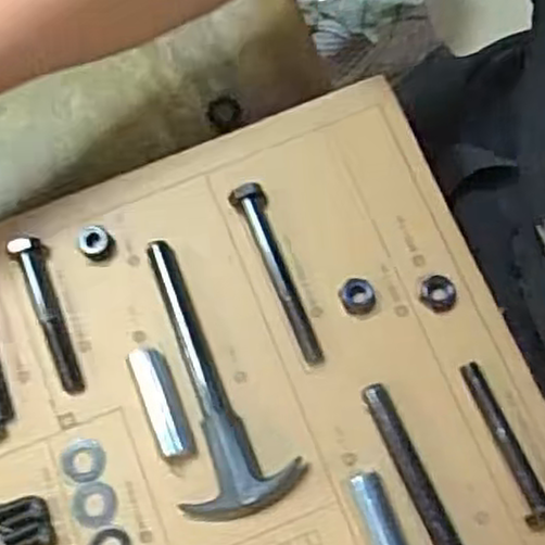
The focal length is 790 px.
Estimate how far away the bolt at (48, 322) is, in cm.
37.3
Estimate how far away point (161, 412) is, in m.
0.357
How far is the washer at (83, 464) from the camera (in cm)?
36.3
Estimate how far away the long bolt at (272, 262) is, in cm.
37.5
